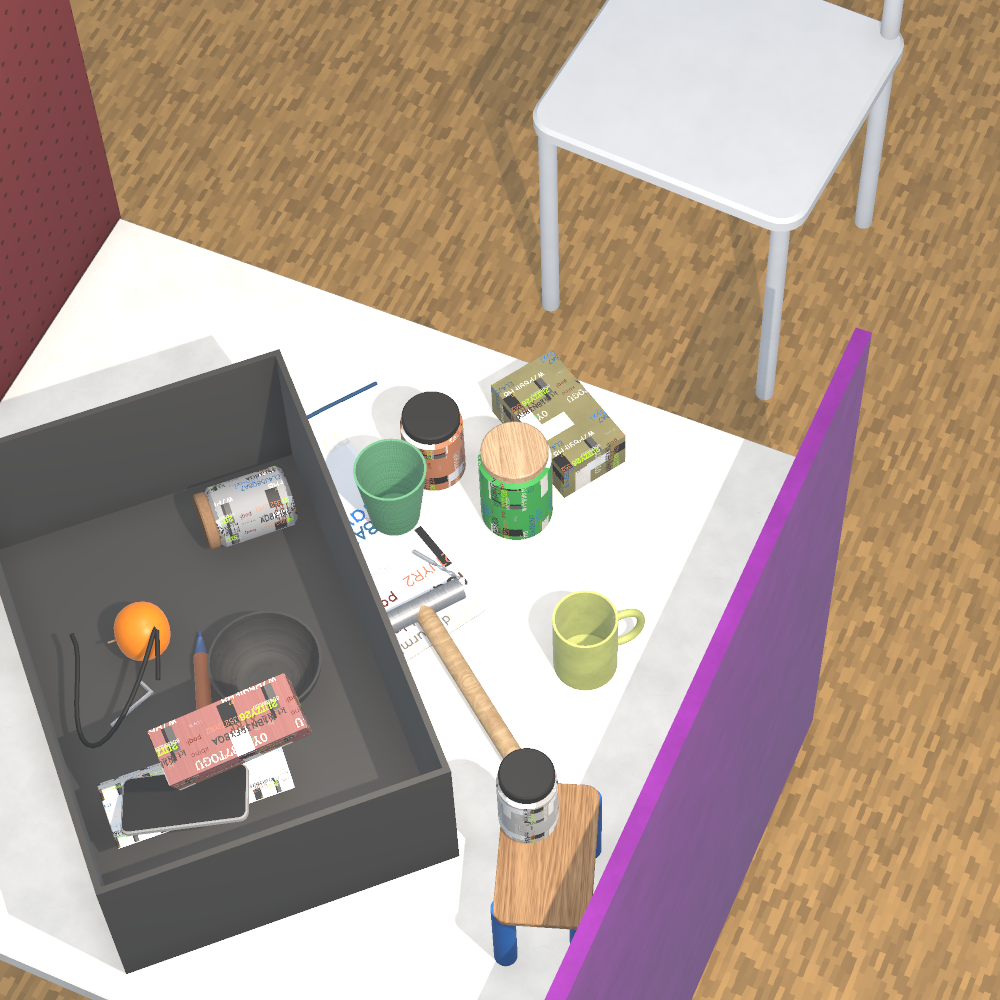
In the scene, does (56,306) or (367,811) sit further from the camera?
(56,306)

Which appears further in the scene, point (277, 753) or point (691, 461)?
point (691, 461)

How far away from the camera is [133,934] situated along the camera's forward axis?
2.97 meters

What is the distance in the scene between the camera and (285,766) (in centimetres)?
309.7

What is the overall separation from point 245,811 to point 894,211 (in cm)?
190.1

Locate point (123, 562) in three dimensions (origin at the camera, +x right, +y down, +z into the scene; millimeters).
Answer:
(-464, 77, 3329)

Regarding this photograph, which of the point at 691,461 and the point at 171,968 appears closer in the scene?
the point at 171,968

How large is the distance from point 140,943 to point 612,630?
2.176 feet

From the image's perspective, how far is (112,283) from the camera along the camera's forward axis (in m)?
3.56

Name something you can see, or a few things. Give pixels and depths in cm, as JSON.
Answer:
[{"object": "box", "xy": [229, 732], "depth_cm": 292.5}, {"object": "jar", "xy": [436, 437], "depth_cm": 327.5}]

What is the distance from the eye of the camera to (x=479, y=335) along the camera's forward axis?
433.8cm

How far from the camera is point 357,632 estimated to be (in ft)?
10.72

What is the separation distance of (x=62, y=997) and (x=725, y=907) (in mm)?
930

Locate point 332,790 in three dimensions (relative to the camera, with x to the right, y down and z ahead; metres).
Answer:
(-0.196, 0.339, 3.157)

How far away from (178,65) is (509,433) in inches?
65.38

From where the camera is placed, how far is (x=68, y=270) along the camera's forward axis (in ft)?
11.60

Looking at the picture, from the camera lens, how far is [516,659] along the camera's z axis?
10.646 ft

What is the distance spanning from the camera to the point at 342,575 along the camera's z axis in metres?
3.29
